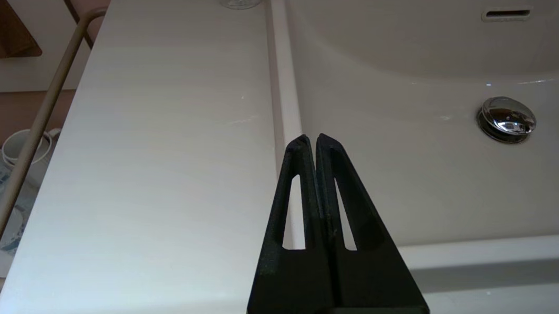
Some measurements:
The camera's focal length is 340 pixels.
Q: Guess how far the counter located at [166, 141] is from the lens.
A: Estimated at 0.337 m.
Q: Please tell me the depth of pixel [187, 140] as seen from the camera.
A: Roughly 0.339 m.
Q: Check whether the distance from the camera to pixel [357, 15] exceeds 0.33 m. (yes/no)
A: Yes
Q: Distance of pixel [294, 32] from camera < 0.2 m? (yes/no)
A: No
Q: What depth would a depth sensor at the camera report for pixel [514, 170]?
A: Its depth is about 0.420 m.
